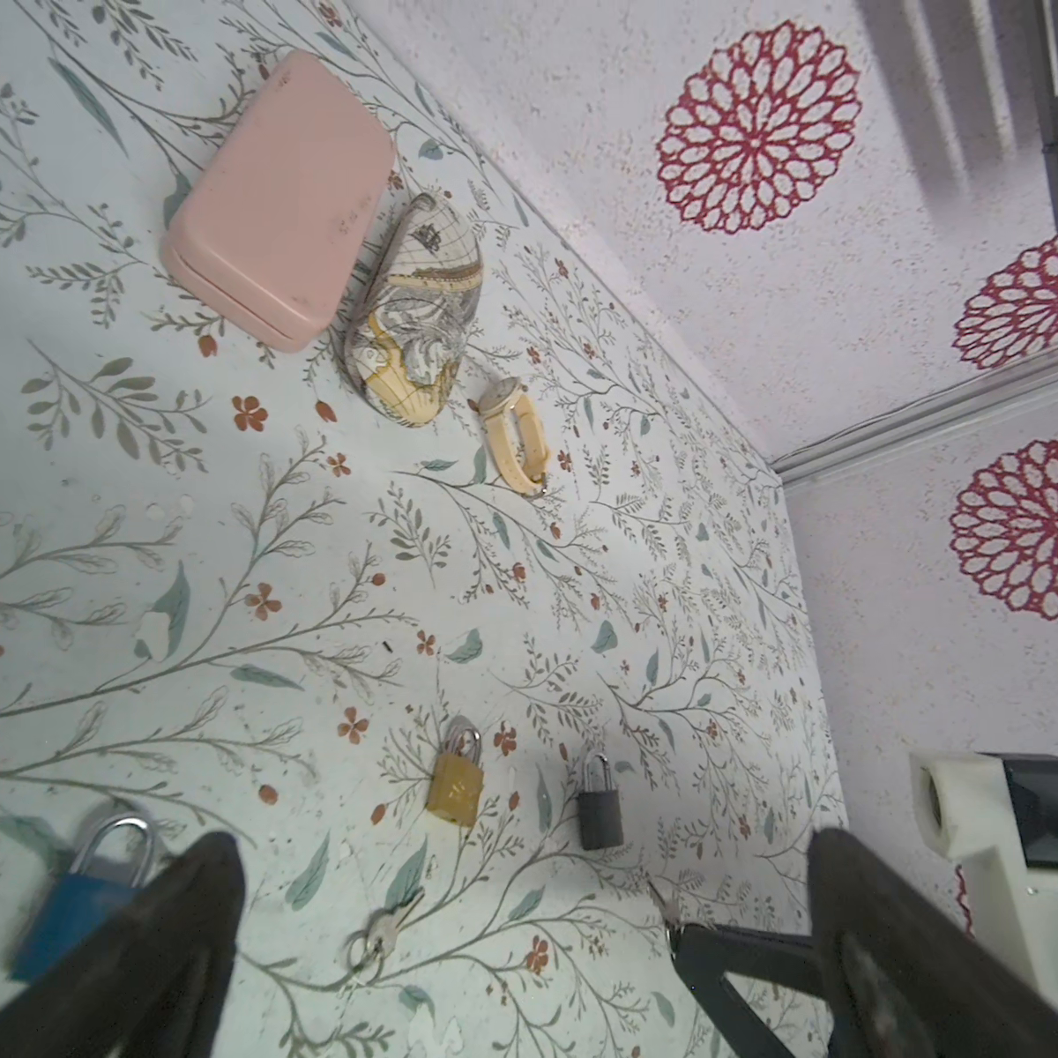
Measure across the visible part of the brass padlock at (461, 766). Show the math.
Actual span ≈ 4.5 cm
Endpoints: (449, 820), (471, 724)
Span in the image = √((471 − 449)² + (820 − 724)²) = 98 px
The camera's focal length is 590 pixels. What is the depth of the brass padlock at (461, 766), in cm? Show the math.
Depth = focal length × actual span ÷ span in the image = 590 × 4.5 ÷ 98 = 27.1 cm
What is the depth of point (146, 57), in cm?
27.8
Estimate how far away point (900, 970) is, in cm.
7.3
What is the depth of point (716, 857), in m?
0.44
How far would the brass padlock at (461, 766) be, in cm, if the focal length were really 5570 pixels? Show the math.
Depth = focal length × actual span ÷ span in the image = 5570 × 4.5 ÷ 98 = 255.8 cm
